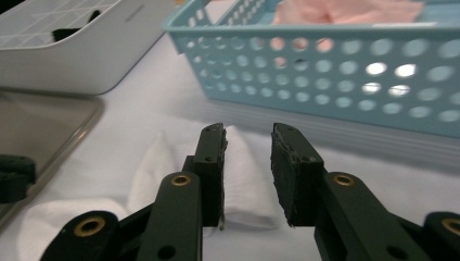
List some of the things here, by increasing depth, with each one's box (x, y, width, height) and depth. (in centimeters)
- blue plastic basket: [164, 0, 296, 138], 13.5 cm
- white cloth: [17, 126, 263, 135], 15.8 cm
- white plastic basket: [0, 0, 175, 95], 29.5 cm

